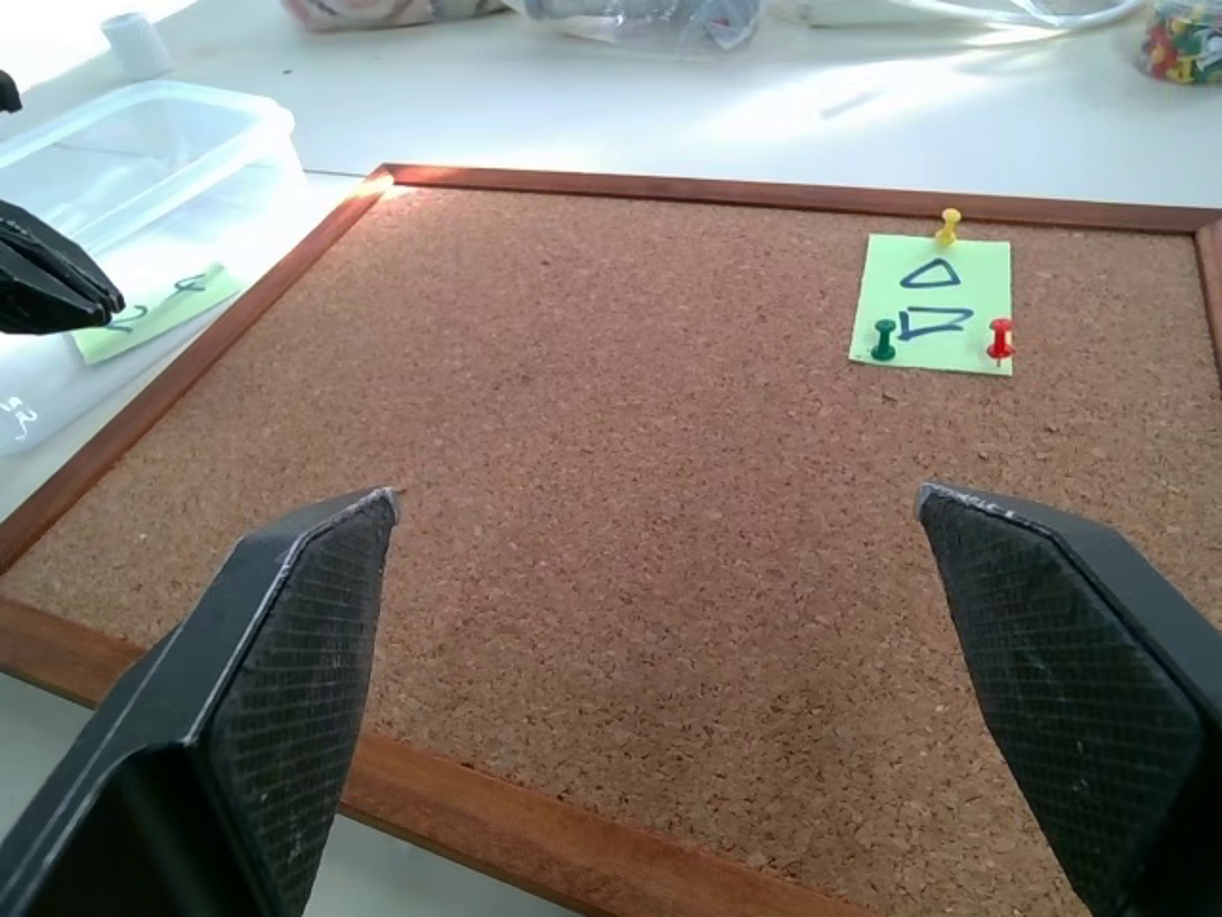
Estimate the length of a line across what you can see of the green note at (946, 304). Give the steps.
Actual size: about 5.1 cm
Opposite edges: (857, 299), (1010, 309)
Size in pixels = sqrt((1010 - 857)^2 + (309 - 299)^2) = 153 px
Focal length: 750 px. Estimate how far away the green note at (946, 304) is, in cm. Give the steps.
Depth = focal length * actual size / size in pixels = 750 * 5.1 / 153 = 25.0 cm
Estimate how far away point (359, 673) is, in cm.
8.3
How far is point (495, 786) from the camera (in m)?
0.176
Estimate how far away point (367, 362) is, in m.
0.299
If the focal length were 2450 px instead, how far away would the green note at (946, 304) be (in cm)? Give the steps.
Depth = focal length * actual size / size in pixels = 2450 * 5.1 / 153 = 81.7 cm
